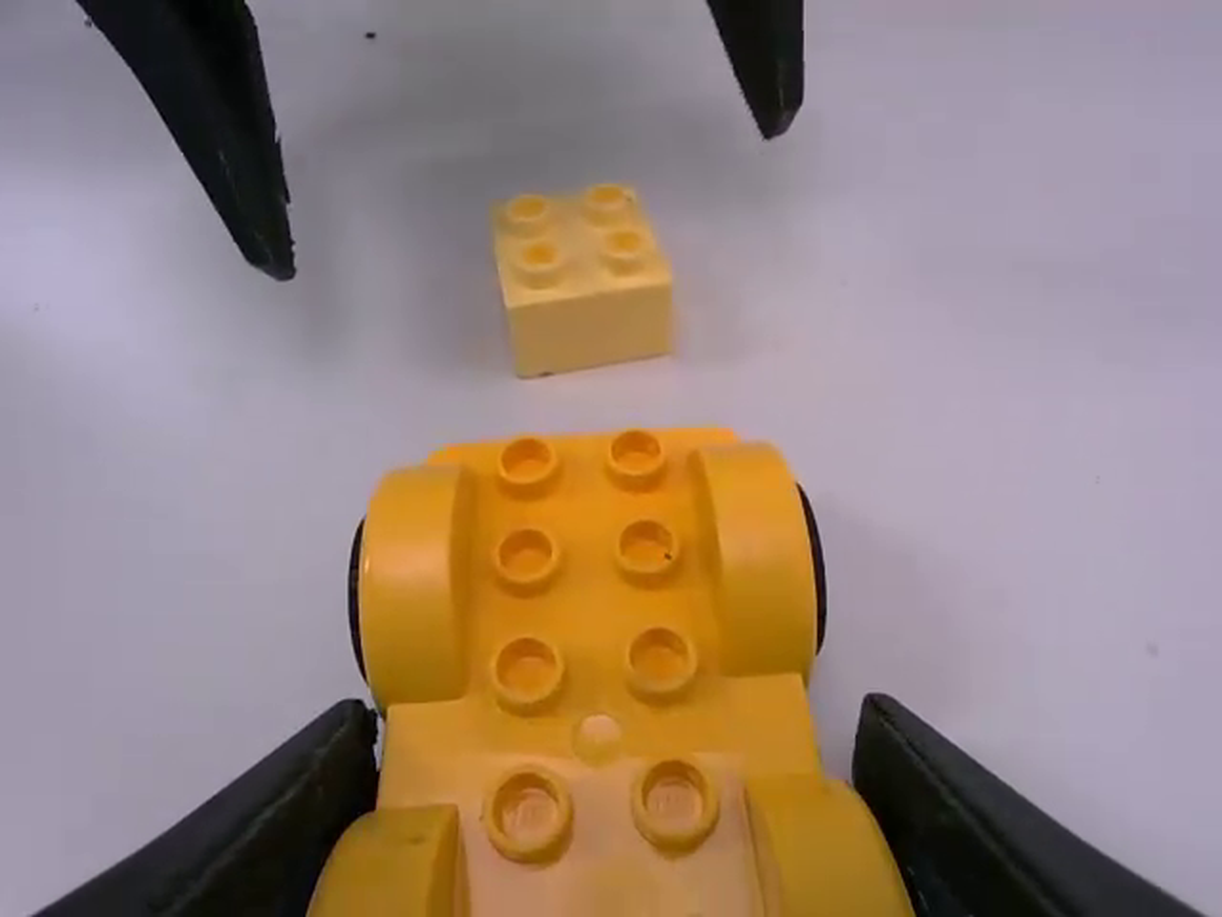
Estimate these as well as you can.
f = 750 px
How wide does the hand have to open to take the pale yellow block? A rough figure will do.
Around 0.03 m, I'd say.

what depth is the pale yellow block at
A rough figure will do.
Close to 0.15 m.

